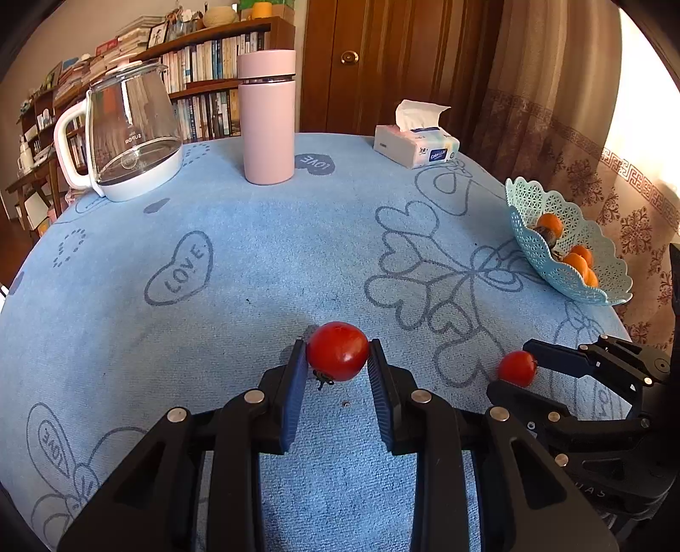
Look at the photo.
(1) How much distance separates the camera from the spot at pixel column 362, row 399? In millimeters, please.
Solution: 136
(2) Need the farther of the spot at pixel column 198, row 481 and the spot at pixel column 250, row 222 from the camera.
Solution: spot at pixel column 250, row 222
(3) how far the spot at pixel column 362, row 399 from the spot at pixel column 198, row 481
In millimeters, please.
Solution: 101
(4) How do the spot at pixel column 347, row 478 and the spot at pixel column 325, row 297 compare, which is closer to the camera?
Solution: spot at pixel column 347, row 478
